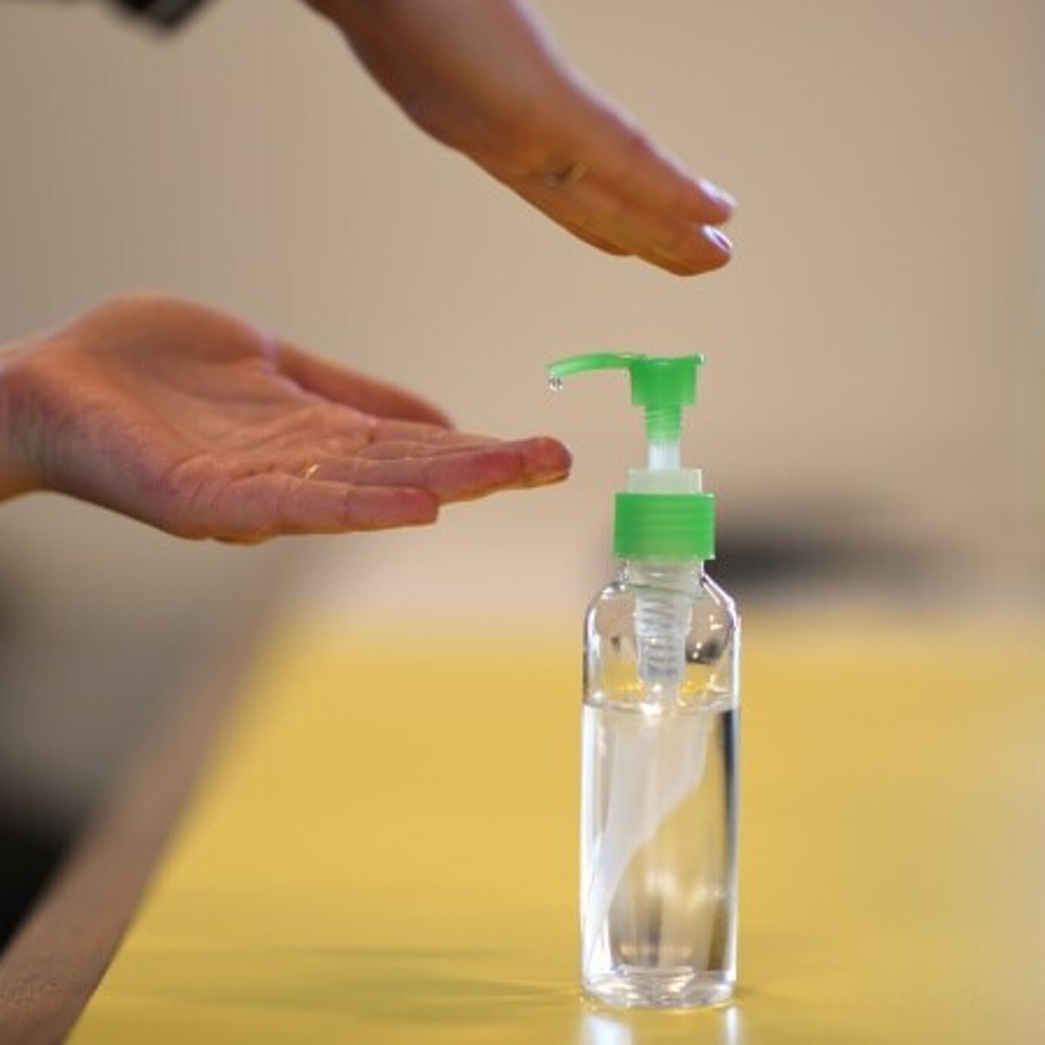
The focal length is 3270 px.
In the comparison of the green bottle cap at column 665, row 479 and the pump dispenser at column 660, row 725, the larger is the pump dispenser.
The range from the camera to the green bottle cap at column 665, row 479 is thirty-two inches.
